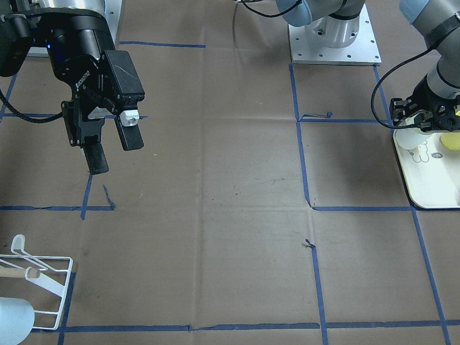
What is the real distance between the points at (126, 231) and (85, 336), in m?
0.21
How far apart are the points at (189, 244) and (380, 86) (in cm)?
65.4
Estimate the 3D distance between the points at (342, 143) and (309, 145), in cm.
8.4
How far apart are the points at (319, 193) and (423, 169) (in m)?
0.26
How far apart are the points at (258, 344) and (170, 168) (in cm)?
41.0
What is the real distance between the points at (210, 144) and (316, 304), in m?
0.42
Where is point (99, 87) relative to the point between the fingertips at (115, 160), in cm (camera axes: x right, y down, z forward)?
-1.3, -8.2, -1.7
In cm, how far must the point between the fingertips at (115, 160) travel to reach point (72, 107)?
10.8
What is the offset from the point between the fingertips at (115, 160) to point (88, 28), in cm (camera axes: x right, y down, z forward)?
-2.8, -15.0, -0.7
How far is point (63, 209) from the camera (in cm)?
83.5
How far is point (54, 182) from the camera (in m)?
0.86
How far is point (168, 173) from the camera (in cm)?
89.3
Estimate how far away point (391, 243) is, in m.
0.83
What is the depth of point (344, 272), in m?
0.80
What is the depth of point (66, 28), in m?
0.43
